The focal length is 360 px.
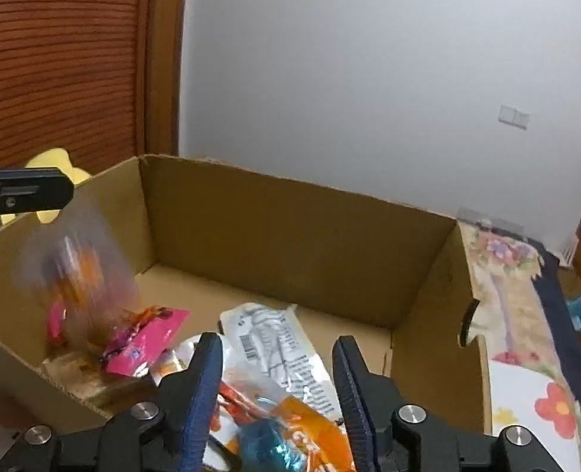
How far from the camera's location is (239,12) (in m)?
1.801

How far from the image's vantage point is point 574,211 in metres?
1.602

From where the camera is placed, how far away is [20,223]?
210 mm

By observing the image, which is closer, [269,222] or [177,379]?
[177,379]

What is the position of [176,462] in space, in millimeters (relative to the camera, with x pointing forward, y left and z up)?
(64, 24, -48)

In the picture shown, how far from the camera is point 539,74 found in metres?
1.402

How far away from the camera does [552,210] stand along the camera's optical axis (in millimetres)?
1663

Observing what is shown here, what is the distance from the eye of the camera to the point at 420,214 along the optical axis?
276mm

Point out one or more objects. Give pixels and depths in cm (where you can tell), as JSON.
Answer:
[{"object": "open cardboard box", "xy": [286, 224], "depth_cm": 31.7}, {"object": "slatted wardrobe door", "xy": [50, 6], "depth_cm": 65.4}, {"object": "pink packet", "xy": [145, 337], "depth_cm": 22.8}, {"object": "orange packet", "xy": [316, 455], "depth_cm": 18.3}, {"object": "blurred clear-and-orange pouch", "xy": [80, 266]}, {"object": "silver packet", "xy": [281, 348], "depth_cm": 27.3}]

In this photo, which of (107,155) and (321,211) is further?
(107,155)

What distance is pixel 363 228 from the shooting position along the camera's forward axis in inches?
11.67

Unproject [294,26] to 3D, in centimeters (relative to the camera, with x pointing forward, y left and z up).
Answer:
(175.0, -2.8, 114.5)

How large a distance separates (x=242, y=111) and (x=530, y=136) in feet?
5.387

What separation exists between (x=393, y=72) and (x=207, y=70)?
3.614 feet

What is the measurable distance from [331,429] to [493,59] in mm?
1909

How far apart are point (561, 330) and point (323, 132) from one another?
1.567 meters

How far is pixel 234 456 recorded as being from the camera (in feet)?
0.636

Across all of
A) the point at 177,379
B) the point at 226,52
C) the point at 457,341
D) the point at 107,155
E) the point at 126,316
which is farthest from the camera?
the point at 226,52
